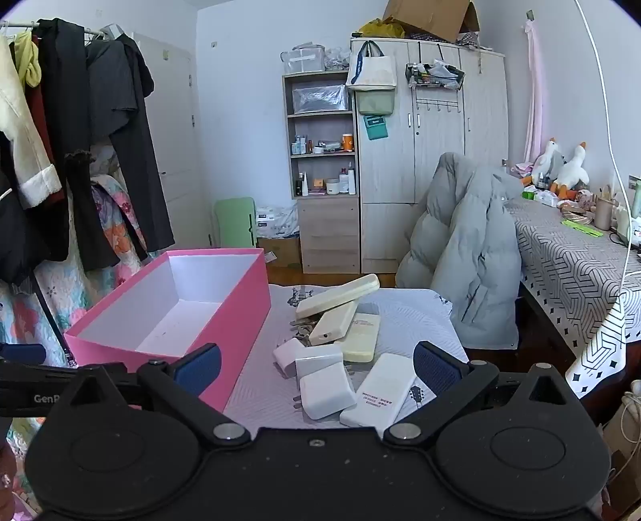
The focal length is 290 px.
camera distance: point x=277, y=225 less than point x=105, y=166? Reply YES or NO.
NO.
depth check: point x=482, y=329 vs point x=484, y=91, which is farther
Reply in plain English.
point x=484, y=91
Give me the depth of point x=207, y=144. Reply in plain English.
2.258 m from the camera.
